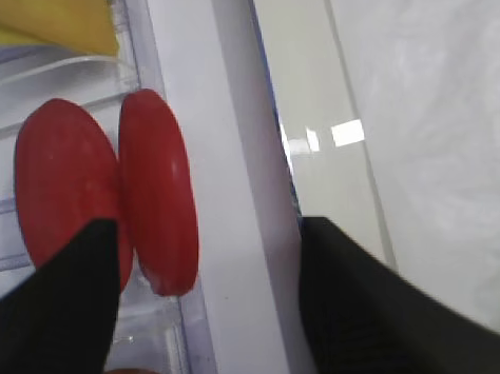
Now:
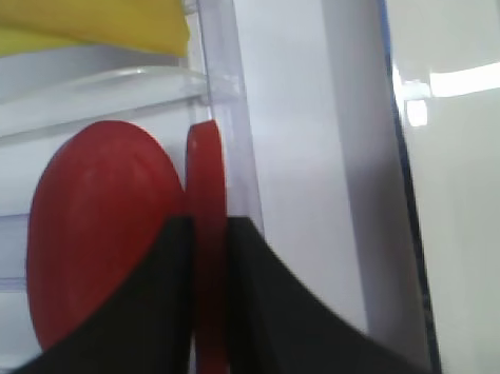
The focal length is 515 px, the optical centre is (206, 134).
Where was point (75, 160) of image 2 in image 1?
[43, 122]
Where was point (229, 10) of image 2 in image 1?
[149, 28]
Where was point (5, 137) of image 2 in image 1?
out of view
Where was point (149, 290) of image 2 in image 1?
on the gripper
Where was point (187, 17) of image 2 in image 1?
[116, 35]
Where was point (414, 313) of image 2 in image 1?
[295, 235]
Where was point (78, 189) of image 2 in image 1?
[46, 142]
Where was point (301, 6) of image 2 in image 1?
[201, 24]
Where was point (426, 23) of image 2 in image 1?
[286, 31]
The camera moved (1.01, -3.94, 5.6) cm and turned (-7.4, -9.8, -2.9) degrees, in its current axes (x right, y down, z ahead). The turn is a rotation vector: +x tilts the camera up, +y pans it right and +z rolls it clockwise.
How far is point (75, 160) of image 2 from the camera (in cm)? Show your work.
Match in image 1: (43, 122)
Lens distortion: small
Corrected for the turn = (43, 122) rotated by (7.4, 9.8, 2.9) degrees = (137, 51)
Shift in y = 51 - 160 = -109 px
Pixels from centre = 51 - 134 = -83 px
Depth = (focal length * move down - pixels from centre * move ahead) / shift = (515 * (-3.94) - (-83) * 5.6) / (-109) = (-2029.1 - (-464.8)) / (-109) = -1564.3 / (-109) = 14.4 cm
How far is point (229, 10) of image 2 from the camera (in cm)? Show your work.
Match in image 1: (149, 28)
Lens distortion: small
Corrected for the turn = (149, 28) rotated by (7.4, 9.8, 2.9) degrees = (244, -44)
Shift in y = -44 - 10 = -54 px
Pixels from centre = -44 - 134 = -178 px
Depth = (focal length * move down - pixels from centre * move ahead) / shift = (515 * (-3.94) - (-178) * 5.6) / (-54) = (-2029.1 - (-996.8)) / (-54) = -1032.3 / (-54) = 19.1 cm
